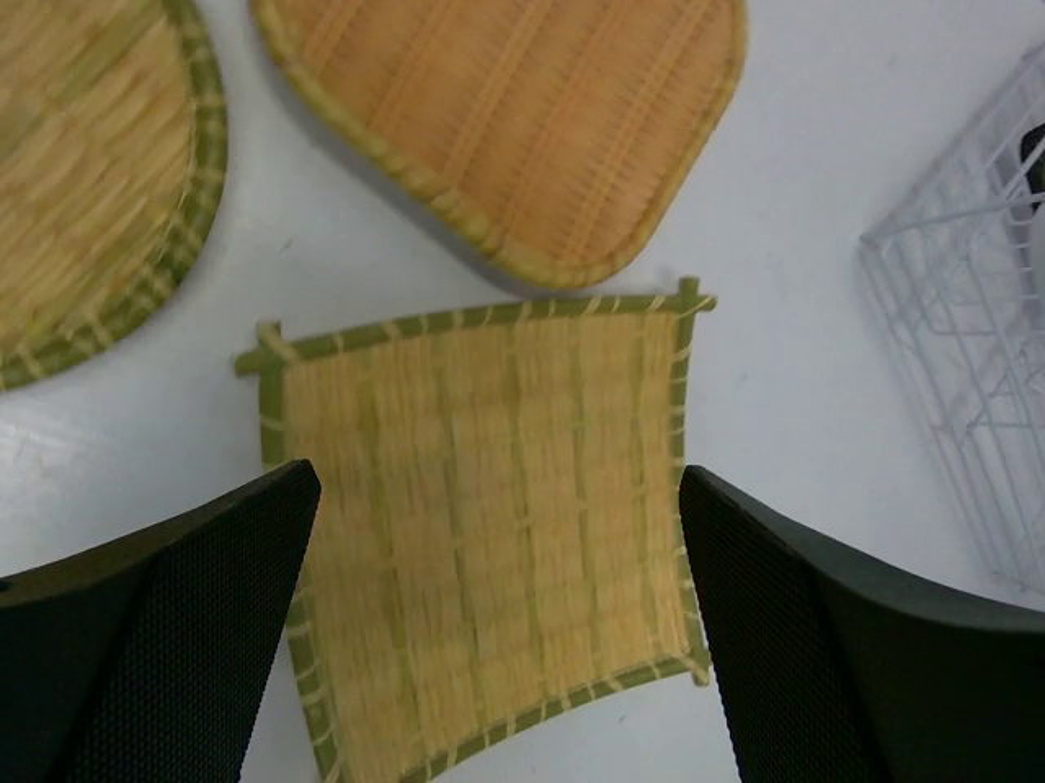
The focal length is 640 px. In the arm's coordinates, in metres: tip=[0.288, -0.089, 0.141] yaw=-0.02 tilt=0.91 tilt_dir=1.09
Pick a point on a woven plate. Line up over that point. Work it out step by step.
Woven plate: at (490, 539)
Going straight down, the gripper lands at: (357, 412)
Offset right in the picture ≈ 0.062 m
Offset up in the picture ≈ -0.063 m
Picture right, in the arm's axes = (cos(yaw), sin(yaw)) = (cos(-0.02), sin(-0.02)) = (1.000, -0.020)
Picture up, in the arm's axes = (-sin(yaw), cos(yaw)) = (0.020, 1.000)
Move = offset right × picture right + offset up × picture up = 0.062 × (1.000, -0.020) + (-0.063) × (0.020, 1.000) = (0.061, -0.064) m
Goal = tip + move = (0.288, -0.089) + (0.061, -0.064) = (0.349, -0.153) m
Distance to move = √(0.061² + (-0.064)²) = 0.088 m
Lined up to begin with (within 0.02 m)? 0.088 ≥ 0.02, so no
